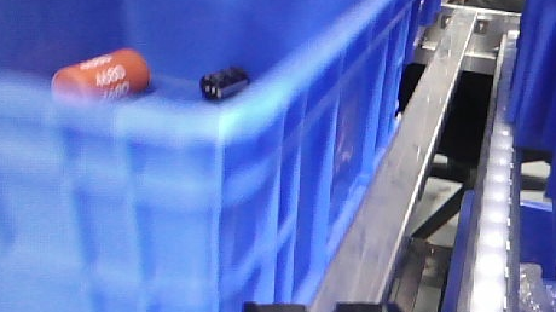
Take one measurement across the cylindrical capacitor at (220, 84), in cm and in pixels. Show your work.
Real span ≈ 4.8 cm
Edge pixels: (202, 91), (248, 76)
Span in the image = sqrt((248 - 202)^2 + (91 - 76)^2) = 48 px
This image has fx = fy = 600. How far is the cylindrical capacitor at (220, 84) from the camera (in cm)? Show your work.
Distance from the camera = focal length * real span / span in the image = 600 * 4.8 / 48 = 60.0 cm
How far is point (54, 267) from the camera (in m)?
0.236
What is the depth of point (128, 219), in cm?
20.7
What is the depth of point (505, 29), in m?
0.980
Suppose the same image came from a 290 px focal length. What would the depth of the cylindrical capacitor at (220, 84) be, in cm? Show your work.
Distance from the camera = focal length * real span / span in the image = 290 * 4.8 / 48 = 29.0 cm
